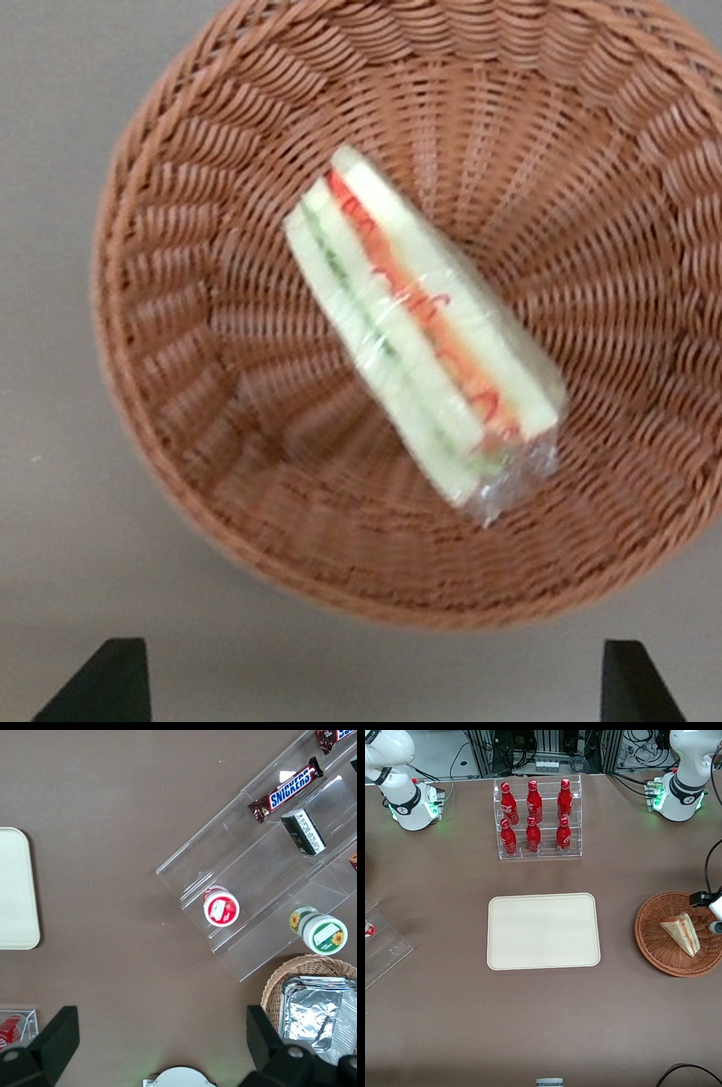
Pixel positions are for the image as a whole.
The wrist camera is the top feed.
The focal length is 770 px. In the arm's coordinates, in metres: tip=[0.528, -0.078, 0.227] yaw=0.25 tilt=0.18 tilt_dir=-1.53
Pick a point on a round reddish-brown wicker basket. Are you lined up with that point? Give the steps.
Round reddish-brown wicker basket: pixel (673, 156)
Spot straight below the gripper: (413, 448)
Error right in the picture ≈ 0.104 m
Error up in the picture ≈ 0.093 m
Picture right, in the arm's axes = (cos(yaw), sin(yaw)) = (cos(0.25), sin(0.25)) = (0.969, 0.247)
Picture up, in the arm's axes = (-sin(yaw), cos(yaw)) = (-0.247, 0.969)
Move = error right × picture right + error up × picture up = 0.104 × (0.969, 0.247) + 0.093 × (-0.247, 0.969) = (0.078, 0.116) m
Goal = tip + move = (0.528, -0.078) + (0.078, 0.116) = (0.606, 0.038) m
Length of the move = √(0.078² + 0.116²) = 0.140 m
Lined up (within 0.02 m)? 0.140 ≥ 0.02, so no
